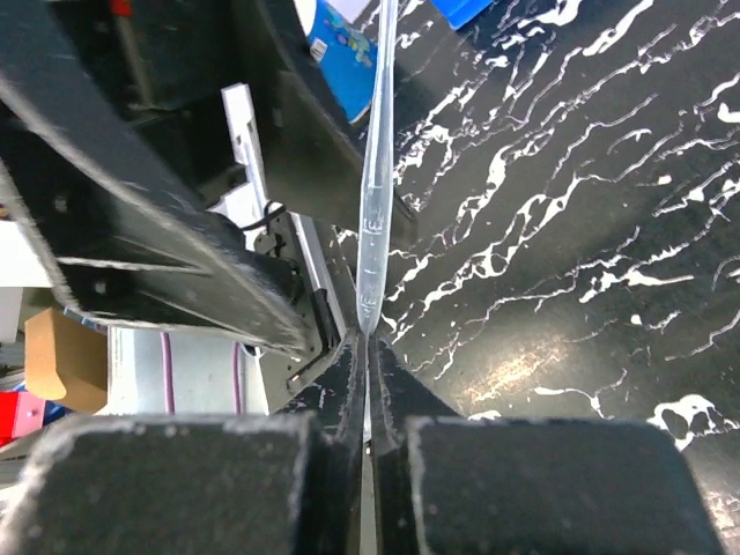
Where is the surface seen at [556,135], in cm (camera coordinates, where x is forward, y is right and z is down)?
(33.8, 13.7, -11.0)

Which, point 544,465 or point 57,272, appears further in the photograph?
point 57,272

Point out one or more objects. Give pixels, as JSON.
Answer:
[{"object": "pipette", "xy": [375, 172]}]

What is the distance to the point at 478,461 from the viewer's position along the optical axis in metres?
0.036

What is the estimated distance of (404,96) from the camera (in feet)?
1.511

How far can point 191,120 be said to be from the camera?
0.170 m

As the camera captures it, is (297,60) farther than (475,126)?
No

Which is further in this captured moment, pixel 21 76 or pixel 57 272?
pixel 57 272

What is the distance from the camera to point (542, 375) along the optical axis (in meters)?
0.309

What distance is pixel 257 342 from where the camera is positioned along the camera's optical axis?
136 millimetres

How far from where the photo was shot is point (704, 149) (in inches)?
10.65

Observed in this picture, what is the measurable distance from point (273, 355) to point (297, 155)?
0.368m

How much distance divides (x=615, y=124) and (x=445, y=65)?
0.606 feet

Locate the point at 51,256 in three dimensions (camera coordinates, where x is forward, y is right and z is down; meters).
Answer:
(0.130, -0.094, -0.008)

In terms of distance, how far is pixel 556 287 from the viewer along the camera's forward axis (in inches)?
12.38

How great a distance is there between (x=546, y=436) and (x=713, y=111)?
12.90 inches

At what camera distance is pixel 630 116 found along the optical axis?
0.998ft

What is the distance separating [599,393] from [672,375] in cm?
4.2
